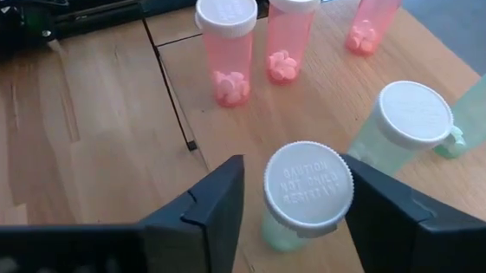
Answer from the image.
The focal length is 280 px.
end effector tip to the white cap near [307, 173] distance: 27 mm
